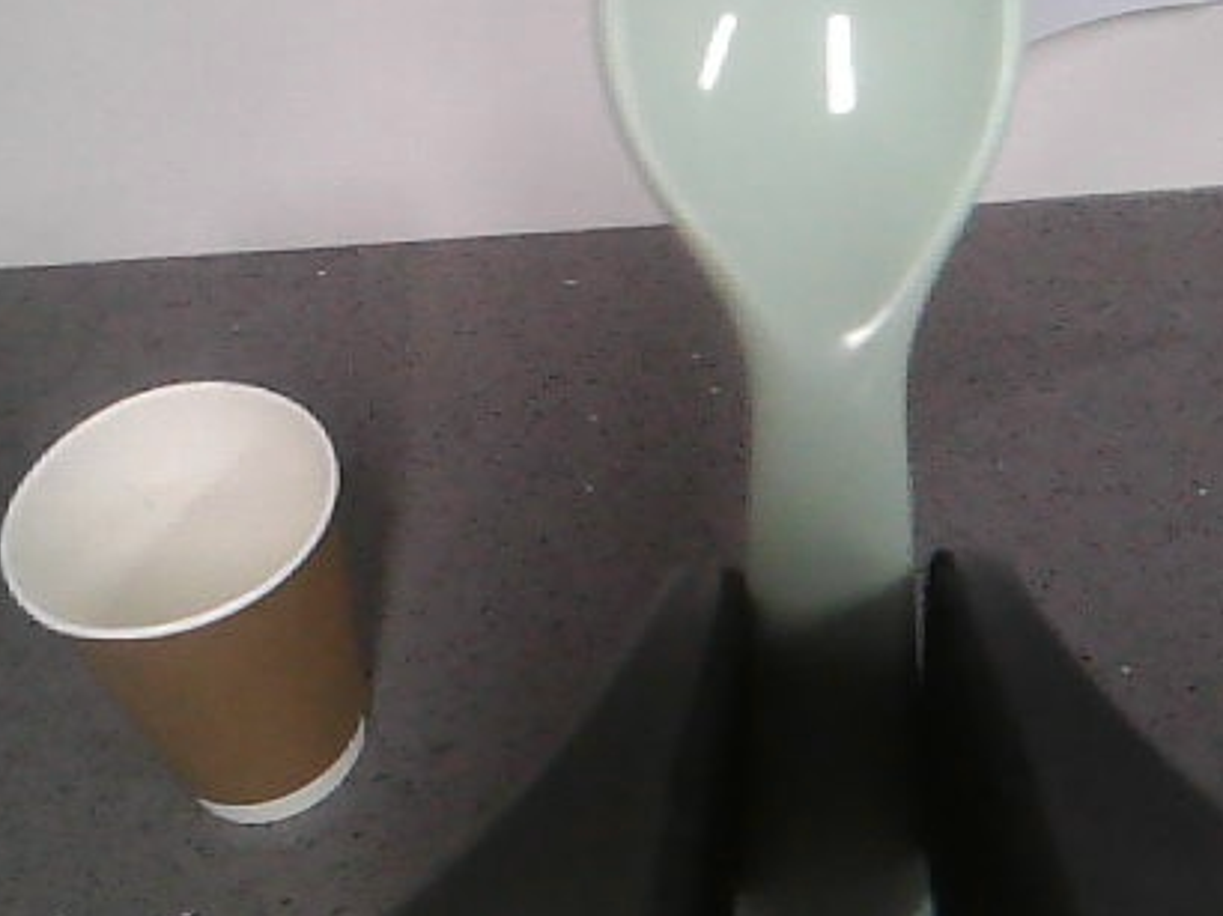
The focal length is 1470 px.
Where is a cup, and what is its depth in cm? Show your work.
Position in the image: (174, 544)
Endpoints: (86, 422), (363, 727)
Apparent size = √((363 - 86)² + (727 - 422)²) = 412 px
Real size ≈ 13.4 cm
Distance = focal length · real size / apparent size = 1470 · 13.4 / 412 = 47.8 cm
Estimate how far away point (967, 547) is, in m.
0.571
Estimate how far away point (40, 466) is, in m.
0.425
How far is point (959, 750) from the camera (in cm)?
9.5
